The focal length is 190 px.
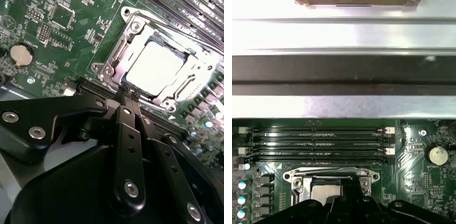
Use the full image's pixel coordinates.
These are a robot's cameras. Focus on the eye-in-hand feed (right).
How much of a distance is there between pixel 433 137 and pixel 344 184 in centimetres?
12.1

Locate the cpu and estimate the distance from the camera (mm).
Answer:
[322,190], 187 mm

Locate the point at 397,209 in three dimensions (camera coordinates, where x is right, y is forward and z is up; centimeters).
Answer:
(3.1, 10.4, -5.5)

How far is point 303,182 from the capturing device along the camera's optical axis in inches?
7.43

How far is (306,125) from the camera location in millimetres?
199

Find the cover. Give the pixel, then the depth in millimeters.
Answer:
(296, 177), 190 millimeters

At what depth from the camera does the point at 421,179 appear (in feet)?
0.650

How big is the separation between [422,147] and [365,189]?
0.248ft

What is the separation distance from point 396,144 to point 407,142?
0.012 m

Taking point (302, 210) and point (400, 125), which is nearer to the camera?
point (302, 210)

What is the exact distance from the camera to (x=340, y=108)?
0.172ft

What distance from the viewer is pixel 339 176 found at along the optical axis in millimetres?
192

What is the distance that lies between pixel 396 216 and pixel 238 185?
0.530 ft

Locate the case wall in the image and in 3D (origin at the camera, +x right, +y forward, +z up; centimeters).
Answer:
(340, 70), at (-0.1, 5.2, 1.2)

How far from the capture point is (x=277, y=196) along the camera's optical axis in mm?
193

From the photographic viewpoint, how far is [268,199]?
0.611 ft

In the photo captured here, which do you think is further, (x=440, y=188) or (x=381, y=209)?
(x=440, y=188)

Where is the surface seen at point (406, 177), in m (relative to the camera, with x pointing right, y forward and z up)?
(0.067, 0.198, -0.070)

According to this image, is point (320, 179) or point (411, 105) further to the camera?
point (320, 179)

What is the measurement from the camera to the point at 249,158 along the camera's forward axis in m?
0.185
